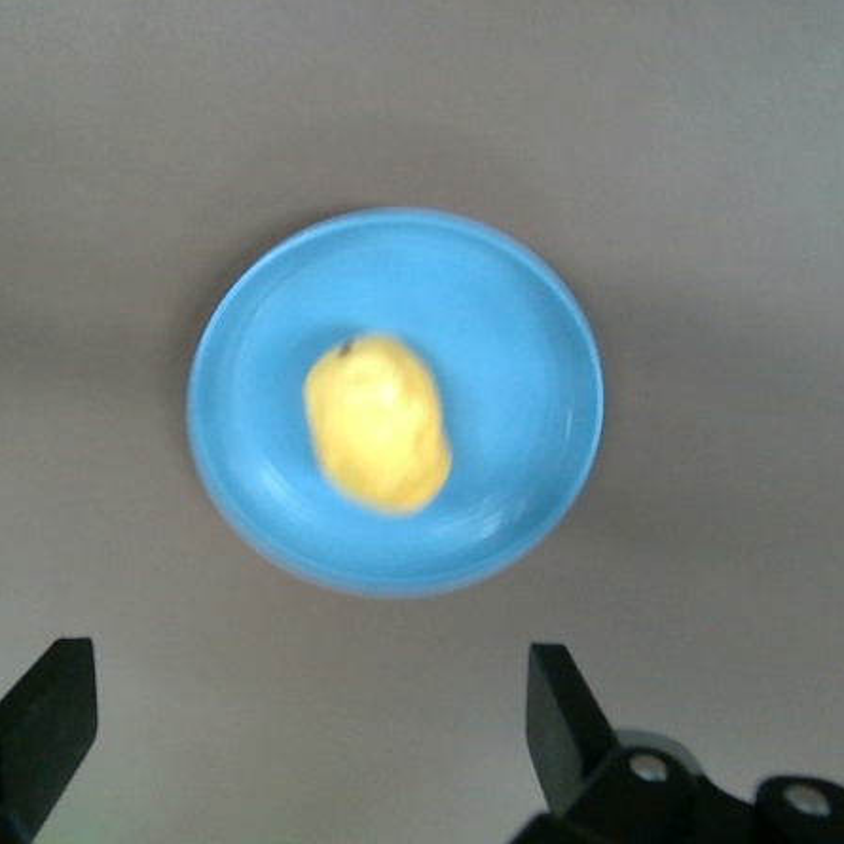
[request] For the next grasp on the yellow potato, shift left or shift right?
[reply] Right
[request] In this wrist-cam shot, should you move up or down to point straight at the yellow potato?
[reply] Up
